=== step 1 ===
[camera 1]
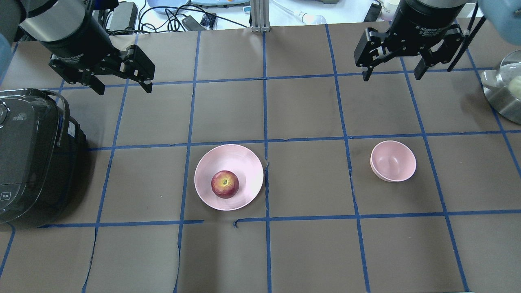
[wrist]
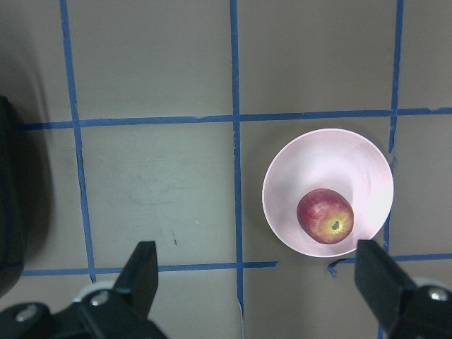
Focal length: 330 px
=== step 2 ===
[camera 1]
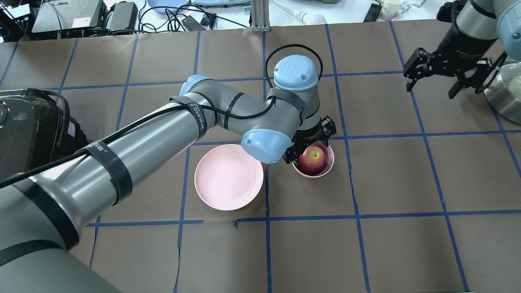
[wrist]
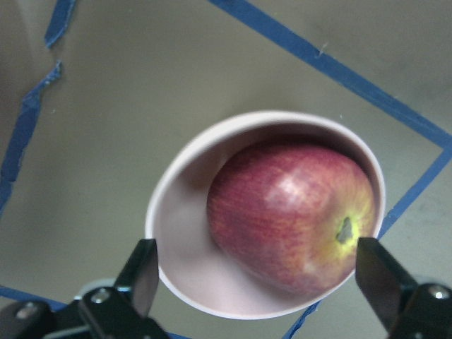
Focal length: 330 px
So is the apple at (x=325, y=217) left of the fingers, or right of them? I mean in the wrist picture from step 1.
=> Pretty sure it's right.
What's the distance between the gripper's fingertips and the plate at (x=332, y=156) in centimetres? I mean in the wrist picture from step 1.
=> My estimate: 37.7 centimeters.
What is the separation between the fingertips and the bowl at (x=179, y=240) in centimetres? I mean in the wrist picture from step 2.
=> 5.4 centimeters, roughly.
